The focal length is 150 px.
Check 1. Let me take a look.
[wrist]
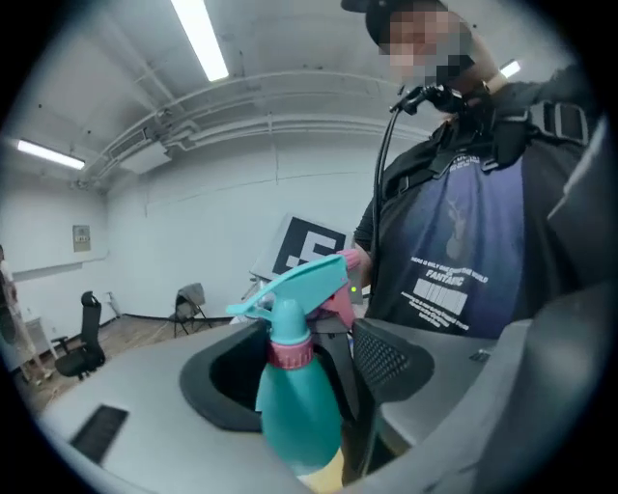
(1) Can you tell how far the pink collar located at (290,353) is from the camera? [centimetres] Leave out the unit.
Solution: 8
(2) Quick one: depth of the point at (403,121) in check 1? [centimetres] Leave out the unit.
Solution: 200
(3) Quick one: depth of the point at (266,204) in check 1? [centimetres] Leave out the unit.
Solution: 230
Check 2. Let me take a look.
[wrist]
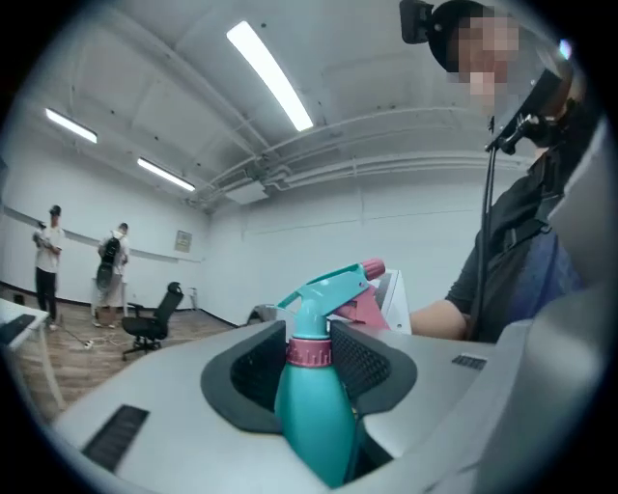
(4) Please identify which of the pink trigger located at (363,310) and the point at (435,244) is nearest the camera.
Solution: pink trigger located at (363,310)
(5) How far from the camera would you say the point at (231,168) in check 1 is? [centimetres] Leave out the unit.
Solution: 219
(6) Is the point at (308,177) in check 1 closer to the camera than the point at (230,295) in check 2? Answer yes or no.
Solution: Yes.
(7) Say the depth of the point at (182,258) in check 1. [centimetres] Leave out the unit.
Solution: 217
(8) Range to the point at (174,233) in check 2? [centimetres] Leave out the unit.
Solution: 338
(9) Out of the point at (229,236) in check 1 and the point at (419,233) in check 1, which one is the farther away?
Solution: point at (229,236) in check 1
